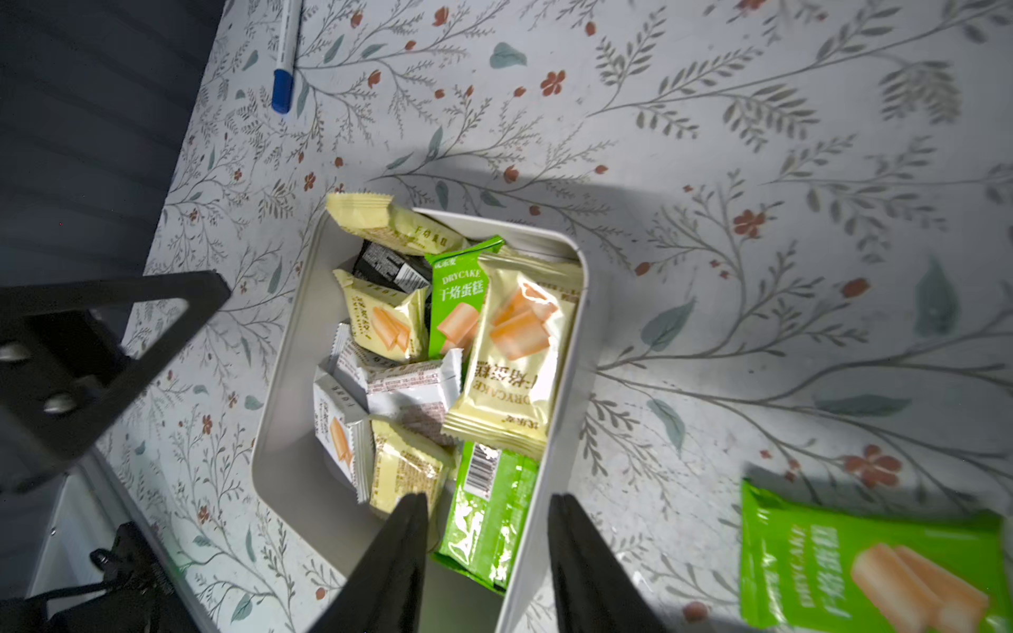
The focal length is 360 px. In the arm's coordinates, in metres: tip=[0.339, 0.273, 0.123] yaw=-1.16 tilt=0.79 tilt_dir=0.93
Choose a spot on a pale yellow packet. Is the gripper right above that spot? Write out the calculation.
Pale yellow packet: pixel (501, 414)
Spot straight below the gripper: (585, 450)
Offset right in the image ≈ -0.027 m
Offset up in the image ≈ 0.020 m
Image right, in the arm's axes = (cos(yaw), sin(yaw)) = (cos(-1.16), sin(-1.16)) = (0.399, -0.917)
Image up, in the arm's axes = (-sin(yaw), cos(yaw)) = (0.917, 0.399)
Move = offset right × image right + offset up × image up = -0.027 × (0.399, -0.917) + 0.020 × (0.917, 0.399) = (0.008, 0.033) m
New position = tip + move = (0.339, 0.273) + (0.008, 0.033) = (0.347, 0.306) m
Distance to move = √(0.008² + 0.033²) = 0.034 m
Lined up (within 0.02 m)? 0.034 ≥ 0.02, so no
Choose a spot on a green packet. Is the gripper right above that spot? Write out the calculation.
Green packet: pixel (497, 476)
Spot straight below the gripper: (585, 450)
Offset right in the image ≈ -0.034 m
Offset up in the image ≈ -0.008 m
Image right, in the arm's axes = (cos(yaw), sin(yaw)) = (cos(-1.16), sin(-1.16)) = (0.399, -0.917)
Image up, in the arm's axes = (-sin(yaw), cos(yaw)) = (0.917, 0.399)
Move = offset right × image right + offset up × image up = -0.034 × (0.399, -0.917) + (-0.008) × (0.917, 0.399) = (-0.021, 0.028) m
New position = tip + move = (0.339, 0.273) + (-0.021, 0.028) = (0.318, 0.301) m
Distance to move = √((-0.021)² + 0.028²) = 0.035 m
Lined up (within 0.02 m)? 0.035 ≥ 0.02, so no
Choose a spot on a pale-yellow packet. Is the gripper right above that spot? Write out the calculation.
Pale-yellow packet: pixel (388, 313)
Spot straight below the gripper: (585, 450)
Offset right in the image ≈ -0.104 m
Offset up in the image ≈ 0.072 m
Image right, in the arm's axes = (cos(yaw), sin(yaw)) = (cos(-1.16), sin(-1.16)) = (0.399, -0.917)
Image up, in the arm's axes = (-sin(yaw), cos(yaw)) = (0.917, 0.399)
Move = offset right × image right + offset up × image up = -0.104 × (0.399, -0.917) + 0.072 × (0.917, 0.399) = (0.025, 0.124) m
New position = tip + move = (0.339, 0.273) + (0.025, 0.124) = (0.364, 0.397) m
Distance to move = √(0.025² + 0.124²) = 0.126 m
Lined up (within 0.02 m)? 0.126 ≥ 0.02, so no
